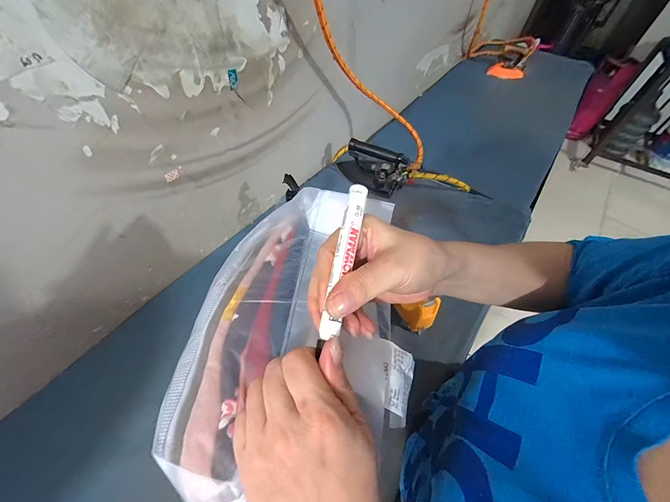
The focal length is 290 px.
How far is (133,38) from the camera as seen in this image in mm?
364

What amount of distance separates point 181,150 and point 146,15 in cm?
18.6

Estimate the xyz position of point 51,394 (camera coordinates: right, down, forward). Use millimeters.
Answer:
(-511, 259, 522)

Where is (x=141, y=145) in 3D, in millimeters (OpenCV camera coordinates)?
(-293, -160, 439)

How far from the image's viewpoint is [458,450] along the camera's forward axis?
0.234 meters

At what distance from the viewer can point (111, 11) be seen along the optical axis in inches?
13.23

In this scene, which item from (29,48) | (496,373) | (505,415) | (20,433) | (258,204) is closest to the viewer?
(505,415)

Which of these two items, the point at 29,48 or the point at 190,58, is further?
the point at 190,58

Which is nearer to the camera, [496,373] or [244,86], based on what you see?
[496,373]

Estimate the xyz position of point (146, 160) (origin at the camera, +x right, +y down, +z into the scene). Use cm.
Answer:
(-29.7, -14.2, 45.6)

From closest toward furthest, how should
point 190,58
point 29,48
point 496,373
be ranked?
point 496,373, point 29,48, point 190,58

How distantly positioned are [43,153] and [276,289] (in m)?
0.346

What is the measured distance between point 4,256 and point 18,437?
33.8 centimetres

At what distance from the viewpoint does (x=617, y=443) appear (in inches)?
6.47

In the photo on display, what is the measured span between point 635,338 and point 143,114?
1.909ft

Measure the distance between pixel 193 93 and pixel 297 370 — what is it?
0.478 metres

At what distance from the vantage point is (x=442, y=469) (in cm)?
23.7

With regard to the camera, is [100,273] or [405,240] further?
[100,273]

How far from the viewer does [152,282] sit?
596 mm

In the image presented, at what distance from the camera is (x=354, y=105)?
1.013 metres

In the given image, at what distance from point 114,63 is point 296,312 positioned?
1.282ft

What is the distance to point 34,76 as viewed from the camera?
0.313m

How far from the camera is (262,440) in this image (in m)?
0.166
